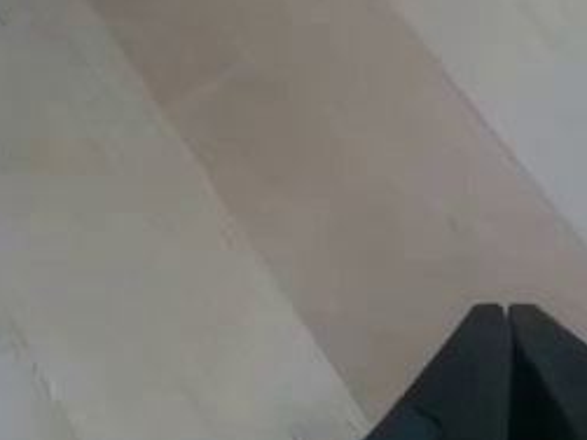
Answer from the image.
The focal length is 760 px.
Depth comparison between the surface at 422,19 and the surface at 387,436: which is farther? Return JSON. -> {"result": "surface at 422,19"}
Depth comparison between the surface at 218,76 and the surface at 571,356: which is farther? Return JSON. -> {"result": "surface at 218,76"}
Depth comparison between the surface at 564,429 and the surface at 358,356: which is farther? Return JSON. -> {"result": "surface at 358,356"}
